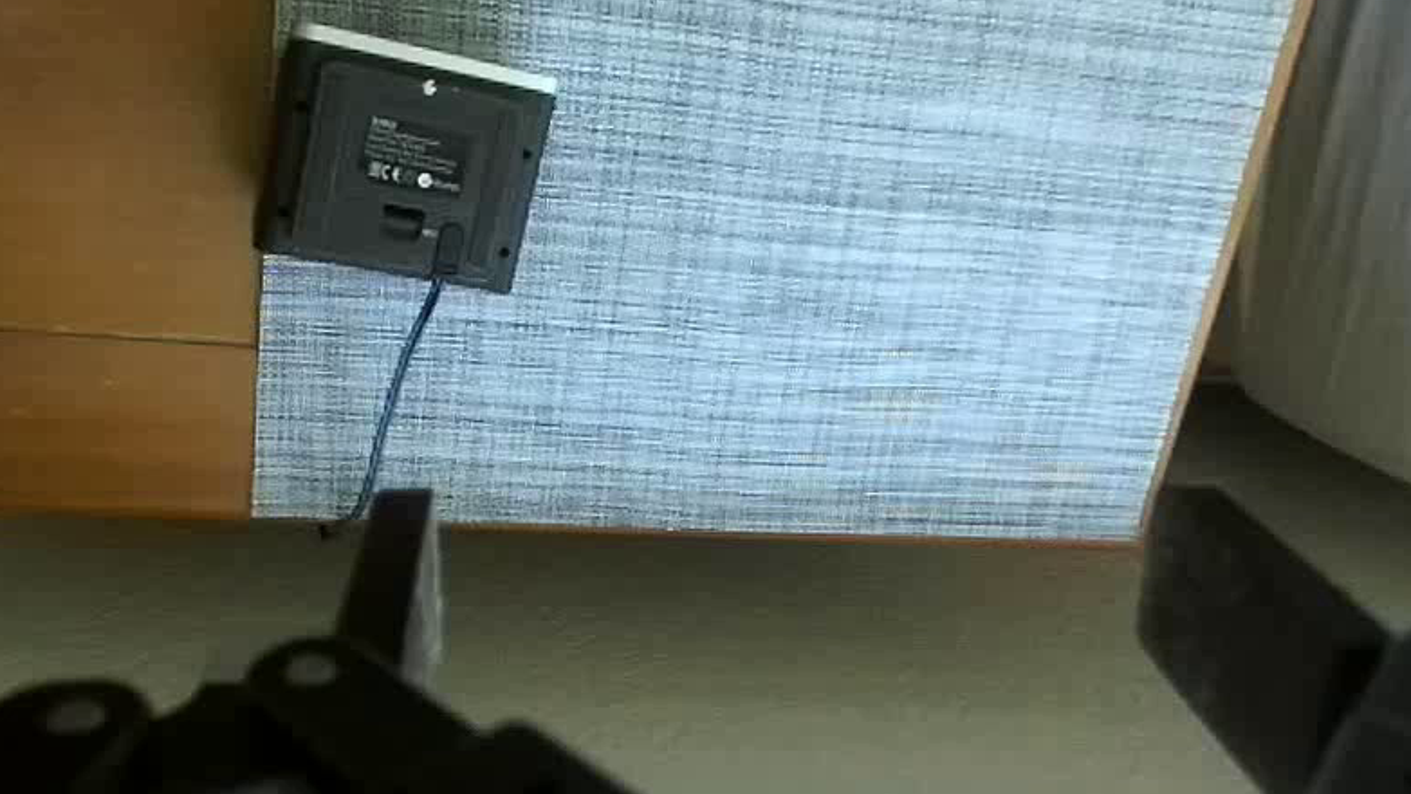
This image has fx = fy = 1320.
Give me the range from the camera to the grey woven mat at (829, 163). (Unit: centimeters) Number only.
57.8

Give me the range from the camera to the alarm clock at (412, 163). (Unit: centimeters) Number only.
48.2

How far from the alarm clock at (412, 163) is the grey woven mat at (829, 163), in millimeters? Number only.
198

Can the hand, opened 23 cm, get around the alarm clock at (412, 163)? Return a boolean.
True

